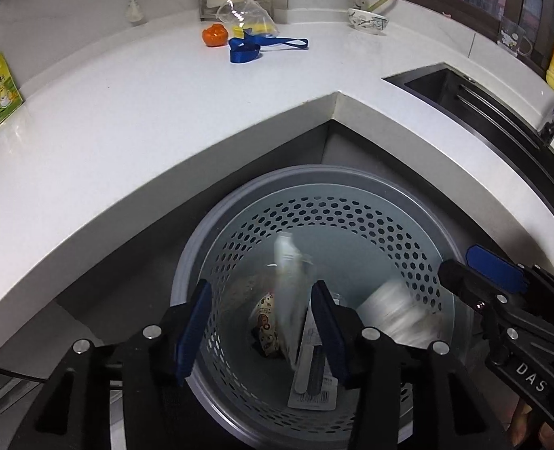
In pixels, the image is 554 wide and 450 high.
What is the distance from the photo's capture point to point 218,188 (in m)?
0.21

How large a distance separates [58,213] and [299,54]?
13.39 inches

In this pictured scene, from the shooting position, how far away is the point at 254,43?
0.26 meters

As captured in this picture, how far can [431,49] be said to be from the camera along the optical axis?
47.3cm

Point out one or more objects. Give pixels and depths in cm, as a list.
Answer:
- blue strap (248, 49): 25.4 cm
- card (312, 381): 24.6 cm
- perforated bin (343, 211): 28.3 cm
- blurred packet (288, 271): 33.6 cm
- white worktop (140, 114): 18.5 cm

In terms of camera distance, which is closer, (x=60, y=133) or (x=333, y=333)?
(x=333, y=333)

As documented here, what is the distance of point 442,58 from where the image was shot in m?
0.46

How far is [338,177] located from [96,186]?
0.22m

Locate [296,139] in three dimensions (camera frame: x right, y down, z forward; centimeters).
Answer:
(2.1, -9.1, 25.3)

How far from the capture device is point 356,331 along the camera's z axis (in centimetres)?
7.8

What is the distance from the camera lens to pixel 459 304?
0.18m

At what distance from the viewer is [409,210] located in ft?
0.76

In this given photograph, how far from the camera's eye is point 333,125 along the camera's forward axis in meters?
0.27

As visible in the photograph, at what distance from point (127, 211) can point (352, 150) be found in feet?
0.80

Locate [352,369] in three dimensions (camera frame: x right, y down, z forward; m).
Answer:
(0.023, 0.043, 0.063)

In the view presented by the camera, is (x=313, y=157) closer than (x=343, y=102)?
No

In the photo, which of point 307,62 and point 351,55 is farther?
point 351,55

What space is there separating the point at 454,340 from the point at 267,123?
25.4cm
